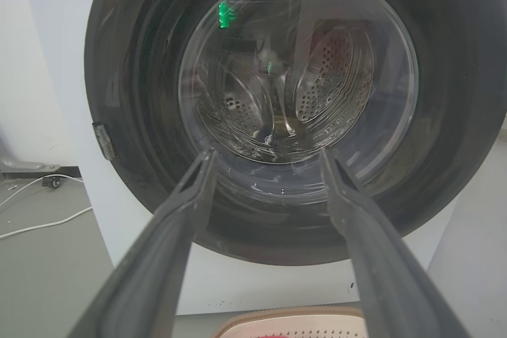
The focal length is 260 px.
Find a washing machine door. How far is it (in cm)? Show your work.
Position in the image: (138, 115)
Edge pixels: (90, 111), (506, 111)
Span in the image = 506 - 90 = 416 px
Actual span ≈ 49.1 cm
Distance from the camera = focal length × actual span / span in the image = 260 × 49.1 / 416 = 30.7 cm
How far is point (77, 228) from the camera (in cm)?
79.5
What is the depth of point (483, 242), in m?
0.766
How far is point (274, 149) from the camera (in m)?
0.446
